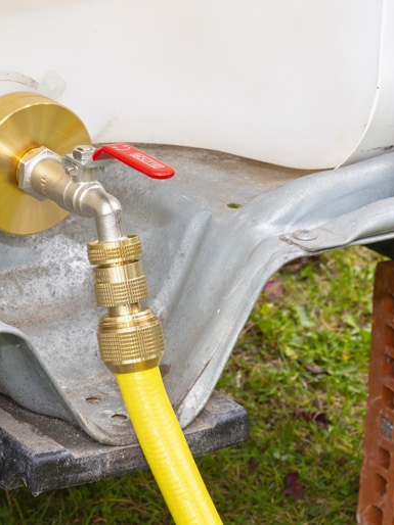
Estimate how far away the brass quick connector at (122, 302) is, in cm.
91.8
